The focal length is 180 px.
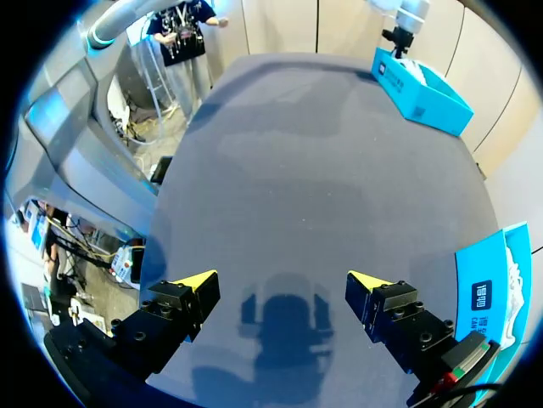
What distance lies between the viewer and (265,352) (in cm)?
20.3

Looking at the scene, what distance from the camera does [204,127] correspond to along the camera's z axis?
406 millimetres

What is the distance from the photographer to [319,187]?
1.028 feet

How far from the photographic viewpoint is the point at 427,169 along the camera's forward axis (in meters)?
0.325

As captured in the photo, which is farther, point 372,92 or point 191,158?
point 372,92

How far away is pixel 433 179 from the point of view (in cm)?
31.3

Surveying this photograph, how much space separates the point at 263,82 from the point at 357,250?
0.577 meters

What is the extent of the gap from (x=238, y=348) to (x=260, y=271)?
132 millimetres

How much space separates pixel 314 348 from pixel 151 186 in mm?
807

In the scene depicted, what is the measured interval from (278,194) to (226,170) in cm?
12.2

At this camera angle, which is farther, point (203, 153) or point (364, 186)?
point (203, 153)

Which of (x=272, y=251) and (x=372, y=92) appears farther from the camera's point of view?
(x=372, y=92)

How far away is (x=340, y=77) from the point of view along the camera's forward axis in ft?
1.676

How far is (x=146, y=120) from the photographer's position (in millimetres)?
1841

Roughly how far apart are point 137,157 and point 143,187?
156.6cm

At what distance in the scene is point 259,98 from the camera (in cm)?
44.9

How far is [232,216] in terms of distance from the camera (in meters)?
0.298

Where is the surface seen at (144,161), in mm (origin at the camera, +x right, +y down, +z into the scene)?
(-1487, -507, 1446)

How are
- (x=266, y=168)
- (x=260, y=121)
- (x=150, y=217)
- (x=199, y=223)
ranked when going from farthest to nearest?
(x=150, y=217)
(x=260, y=121)
(x=266, y=168)
(x=199, y=223)

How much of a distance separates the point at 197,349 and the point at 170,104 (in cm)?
268.7

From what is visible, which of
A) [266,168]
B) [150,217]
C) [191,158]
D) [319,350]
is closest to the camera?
[319,350]

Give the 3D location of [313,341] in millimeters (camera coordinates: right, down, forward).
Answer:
(45, 194, 208)

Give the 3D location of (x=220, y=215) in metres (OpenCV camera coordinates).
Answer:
(-0.110, 0.011, 0.299)
